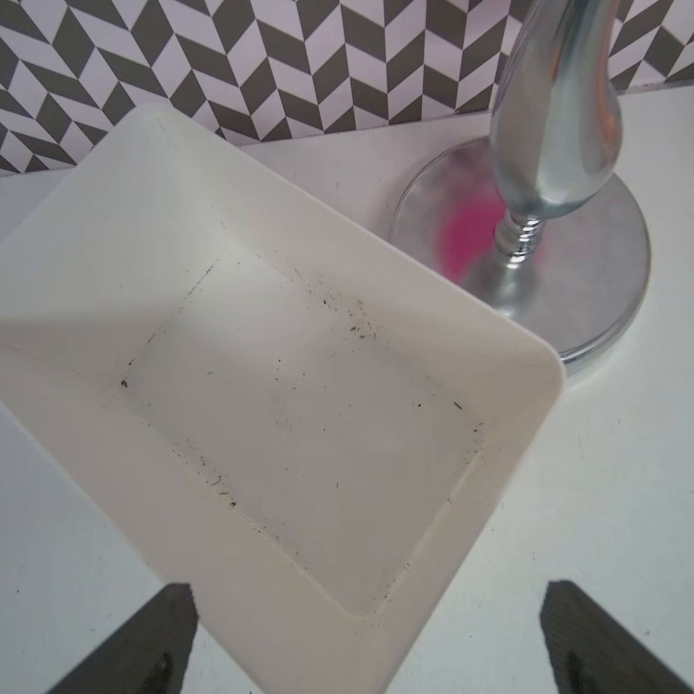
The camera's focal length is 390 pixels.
the empty white tissue box at pixel (242, 373) lateral displacement:
68 mm to the left.
fingertips to the empty white tissue box at pixel (242, 373) along approach axis:
158 mm.
